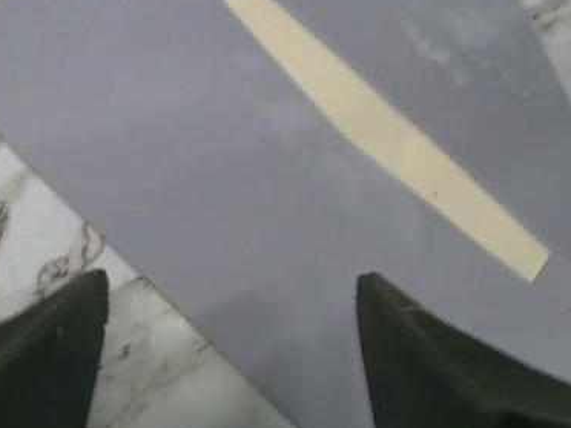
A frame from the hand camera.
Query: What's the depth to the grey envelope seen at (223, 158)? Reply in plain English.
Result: The range from the camera to the grey envelope seen at (223, 158) is 7.5 in.
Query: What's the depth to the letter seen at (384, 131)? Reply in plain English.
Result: The range from the camera to the letter seen at (384, 131) is 8.4 in.
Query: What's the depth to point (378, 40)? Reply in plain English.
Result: The range from the camera to point (378, 40) is 9.0 in.
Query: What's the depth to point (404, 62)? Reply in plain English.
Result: The range from the camera to point (404, 62) is 9.0 in.
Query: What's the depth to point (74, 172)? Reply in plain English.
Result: The range from the camera to point (74, 172) is 6.8 in.
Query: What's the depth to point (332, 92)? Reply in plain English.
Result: The range from the camera to point (332, 92) is 8.4 in.
